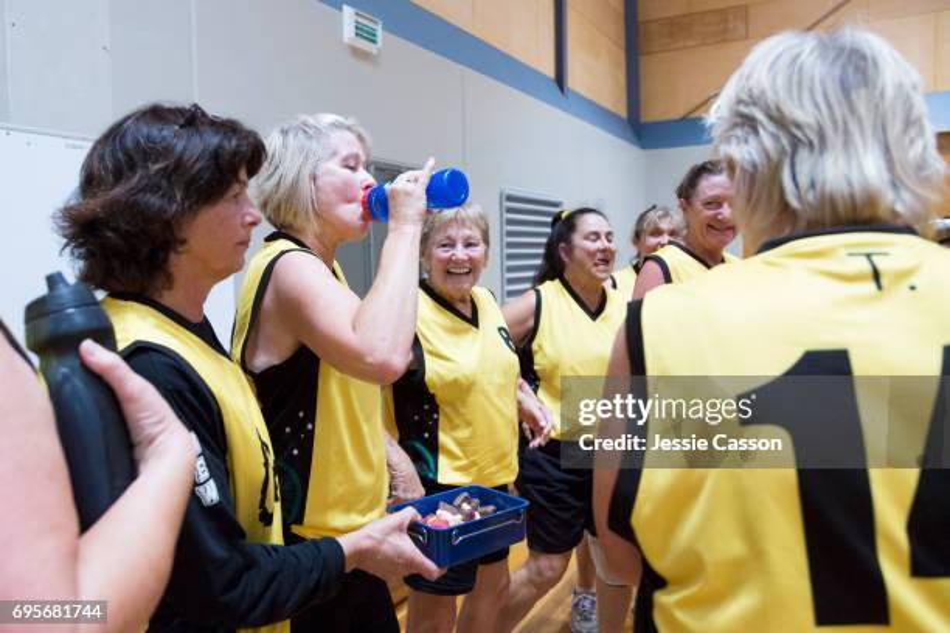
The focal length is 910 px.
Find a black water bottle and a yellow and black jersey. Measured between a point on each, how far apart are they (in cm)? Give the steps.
Black water bottle: at (79, 394), depth ≈ 93.1 cm
Yellow and black jersey: at (315, 421), depth ≈ 146.3 cm
Gap across the image ≈ 17.2 cm
Depth gap = 146.3 - 93.1 = 53.2 cm
Straight-line distance = √(gap across the image² + depth gap²) = √(17.2² + 53.2²) = 55.9 cm
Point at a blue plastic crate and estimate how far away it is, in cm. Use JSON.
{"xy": [469, 531], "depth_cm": 167.1}
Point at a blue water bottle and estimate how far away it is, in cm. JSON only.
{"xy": [435, 194], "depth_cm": 160.2}
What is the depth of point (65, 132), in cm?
194.4
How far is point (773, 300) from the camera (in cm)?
101.2
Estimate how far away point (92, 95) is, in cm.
201.0
